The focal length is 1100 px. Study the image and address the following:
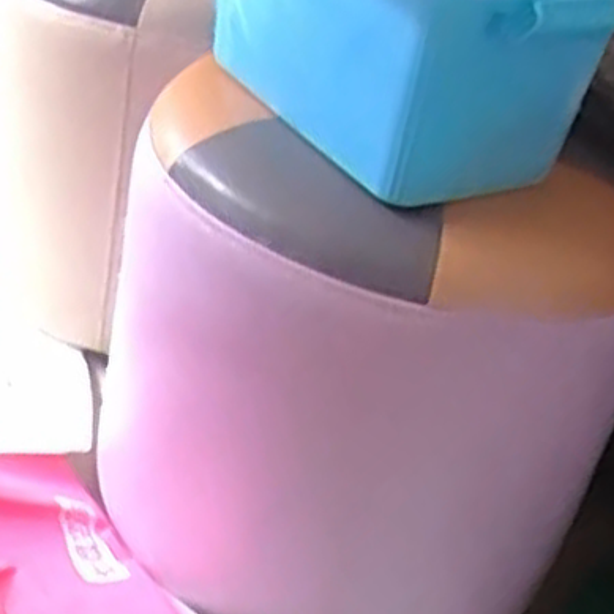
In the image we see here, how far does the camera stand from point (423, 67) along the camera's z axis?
22.76 inches

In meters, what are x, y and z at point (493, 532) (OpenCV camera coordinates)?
(0.123, 0.150, 0.743)

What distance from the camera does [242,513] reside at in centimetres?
69.0

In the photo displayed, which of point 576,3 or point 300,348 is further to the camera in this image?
point 300,348

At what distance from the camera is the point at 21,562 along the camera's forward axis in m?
0.719

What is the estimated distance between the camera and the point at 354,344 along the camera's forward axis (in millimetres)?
623

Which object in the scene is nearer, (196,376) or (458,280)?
(458,280)

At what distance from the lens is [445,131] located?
1.979 ft

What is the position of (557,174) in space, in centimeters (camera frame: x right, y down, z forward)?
(15.4, -8.2, 68.7)

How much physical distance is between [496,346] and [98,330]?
0.492 meters

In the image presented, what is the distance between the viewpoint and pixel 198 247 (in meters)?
0.661

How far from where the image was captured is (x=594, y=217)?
0.666 metres

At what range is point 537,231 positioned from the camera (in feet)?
2.105

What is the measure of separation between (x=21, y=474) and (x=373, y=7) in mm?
454

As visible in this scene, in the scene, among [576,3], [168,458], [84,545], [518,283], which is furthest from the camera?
[84,545]

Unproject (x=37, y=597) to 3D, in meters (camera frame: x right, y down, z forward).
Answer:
(-0.171, 0.184, 0.691)

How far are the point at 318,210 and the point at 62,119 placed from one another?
0.414 metres

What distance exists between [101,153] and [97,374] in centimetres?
21.4

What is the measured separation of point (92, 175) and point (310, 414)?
41.5 cm

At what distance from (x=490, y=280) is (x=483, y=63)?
11.9 cm

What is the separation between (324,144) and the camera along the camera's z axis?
0.657 m

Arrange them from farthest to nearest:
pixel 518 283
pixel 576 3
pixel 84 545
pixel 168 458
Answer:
1. pixel 84 545
2. pixel 168 458
3. pixel 518 283
4. pixel 576 3

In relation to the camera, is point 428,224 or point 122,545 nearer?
point 428,224
